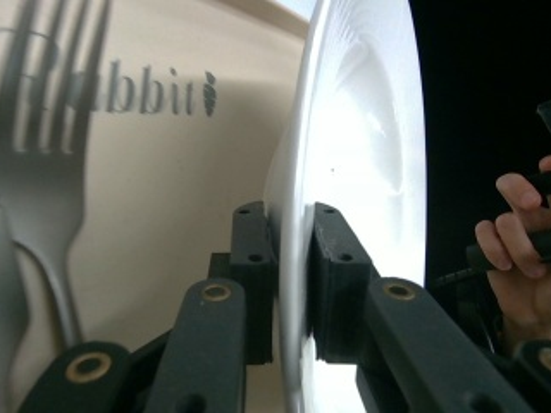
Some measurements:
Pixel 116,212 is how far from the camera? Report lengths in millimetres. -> around 112 millimetres
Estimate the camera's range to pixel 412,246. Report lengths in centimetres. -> around 22.9 centimetres
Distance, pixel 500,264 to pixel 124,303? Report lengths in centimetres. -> around 30.1 centimetres
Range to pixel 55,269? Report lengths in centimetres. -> around 9.3 centimetres
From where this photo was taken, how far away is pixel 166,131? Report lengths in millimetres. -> around 134 millimetres
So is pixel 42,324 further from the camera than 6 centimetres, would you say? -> yes
